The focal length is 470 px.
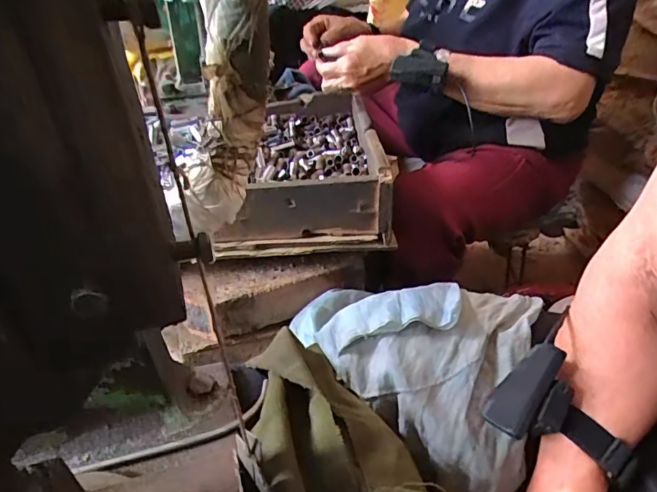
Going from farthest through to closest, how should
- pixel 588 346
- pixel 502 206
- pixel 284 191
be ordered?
1. pixel 502 206
2. pixel 284 191
3. pixel 588 346

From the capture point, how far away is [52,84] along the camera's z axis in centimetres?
12.6

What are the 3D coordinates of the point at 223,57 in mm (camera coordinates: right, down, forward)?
(-65, -116, 288)

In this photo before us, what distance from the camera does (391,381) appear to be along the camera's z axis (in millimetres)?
379

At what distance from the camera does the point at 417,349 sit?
1.277 ft

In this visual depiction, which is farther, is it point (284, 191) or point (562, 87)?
point (562, 87)

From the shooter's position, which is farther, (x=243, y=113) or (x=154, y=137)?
(x=154, y=137)

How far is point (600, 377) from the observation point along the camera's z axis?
1.093 feet

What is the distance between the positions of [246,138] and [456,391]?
0.25 meters

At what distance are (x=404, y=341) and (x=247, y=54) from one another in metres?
0.25

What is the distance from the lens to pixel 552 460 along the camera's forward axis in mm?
328

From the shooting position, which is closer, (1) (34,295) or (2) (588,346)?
(1) (34,295)

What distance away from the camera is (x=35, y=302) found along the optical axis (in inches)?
6.07

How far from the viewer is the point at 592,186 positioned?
1.05 metres

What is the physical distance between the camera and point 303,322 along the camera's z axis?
0.50 metres

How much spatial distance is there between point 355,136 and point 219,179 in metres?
0.40

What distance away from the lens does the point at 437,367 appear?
14.94 inches

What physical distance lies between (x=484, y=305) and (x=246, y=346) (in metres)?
0.28

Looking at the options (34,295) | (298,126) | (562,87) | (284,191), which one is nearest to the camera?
(34,295)

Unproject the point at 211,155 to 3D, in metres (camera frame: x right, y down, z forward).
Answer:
(-0.079, -0.061, 0.317)

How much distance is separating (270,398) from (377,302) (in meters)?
0.14

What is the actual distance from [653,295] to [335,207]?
11.46 inches

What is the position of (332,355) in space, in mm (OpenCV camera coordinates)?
(4, 100, 426)
